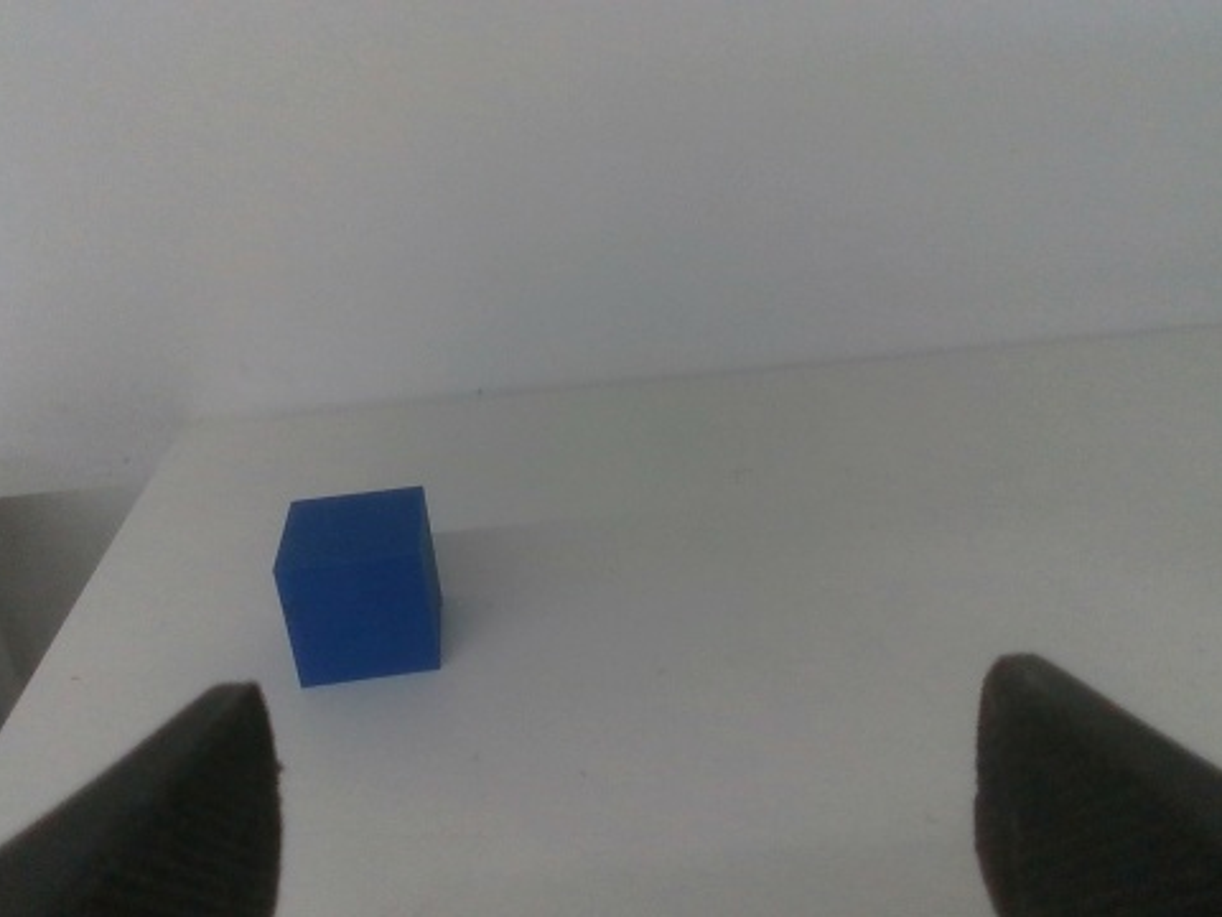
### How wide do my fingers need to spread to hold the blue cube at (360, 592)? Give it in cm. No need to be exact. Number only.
5

